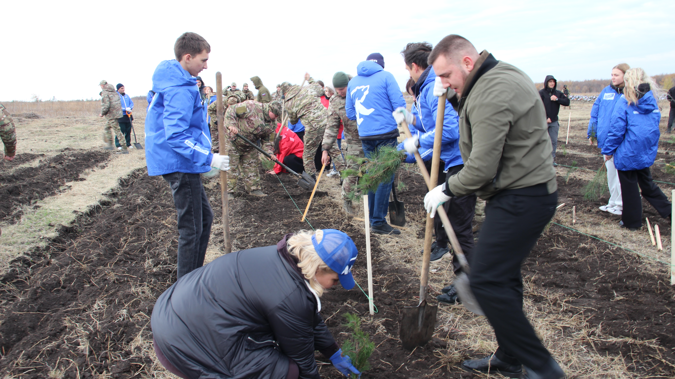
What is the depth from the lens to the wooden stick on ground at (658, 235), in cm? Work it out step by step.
Edges: (655, 224), (660, 250)
Actual size across the view: about 30.2 cm
Size in pixels = sqrt((660 - 655)^2 + (250 - 224)^2) = 26 px
Focal length: about 370 px
Depth = focal length * actual size / size in pixels = 370 * 30.2 / 26 = 429.8 cm
